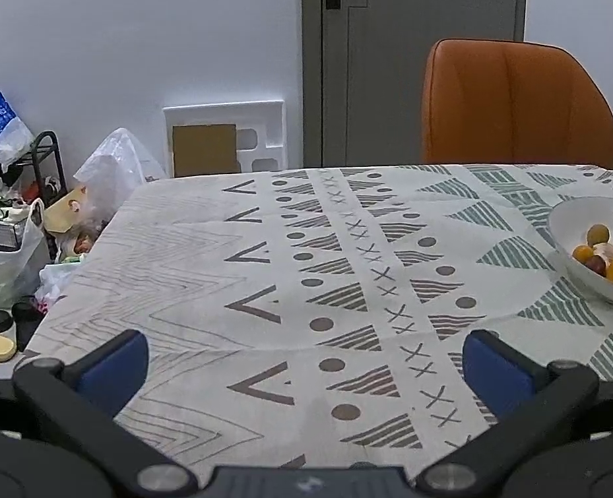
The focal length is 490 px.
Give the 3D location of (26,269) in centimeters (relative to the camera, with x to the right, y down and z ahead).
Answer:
(-99.5, 8.5, 154.3)

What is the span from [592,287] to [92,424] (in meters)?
0.424

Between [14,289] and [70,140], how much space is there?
644 millimetres

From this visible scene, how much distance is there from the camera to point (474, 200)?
56.9cm

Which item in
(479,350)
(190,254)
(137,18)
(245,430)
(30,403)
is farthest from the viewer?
(137,18)

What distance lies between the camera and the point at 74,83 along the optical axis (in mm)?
1677

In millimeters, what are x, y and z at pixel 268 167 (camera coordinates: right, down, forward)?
(-146, -316, 1884)

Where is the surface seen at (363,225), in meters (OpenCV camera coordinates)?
(0.059, -0.024, 0.510)

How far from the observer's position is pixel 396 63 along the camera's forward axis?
1747 mm

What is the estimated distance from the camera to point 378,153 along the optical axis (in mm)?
1916

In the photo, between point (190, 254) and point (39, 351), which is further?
point (190, 254)

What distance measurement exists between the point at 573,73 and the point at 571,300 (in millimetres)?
738

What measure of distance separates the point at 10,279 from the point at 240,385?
155.4cm

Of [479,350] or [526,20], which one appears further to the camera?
[526,20]

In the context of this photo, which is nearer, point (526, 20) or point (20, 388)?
point (20, 388)

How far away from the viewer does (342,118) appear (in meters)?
1.839

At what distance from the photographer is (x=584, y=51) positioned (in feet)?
4.358

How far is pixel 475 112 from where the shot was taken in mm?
881

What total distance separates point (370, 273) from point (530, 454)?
367 mm

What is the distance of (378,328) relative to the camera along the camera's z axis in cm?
38.0

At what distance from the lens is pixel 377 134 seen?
188.0 centimetres

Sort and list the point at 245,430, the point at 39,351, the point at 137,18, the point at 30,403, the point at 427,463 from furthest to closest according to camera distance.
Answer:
the point at 137,18, the point at 39,351, the point at 245,430, the point at 427,463, the point at 30,403

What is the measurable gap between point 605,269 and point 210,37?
1.613 metres
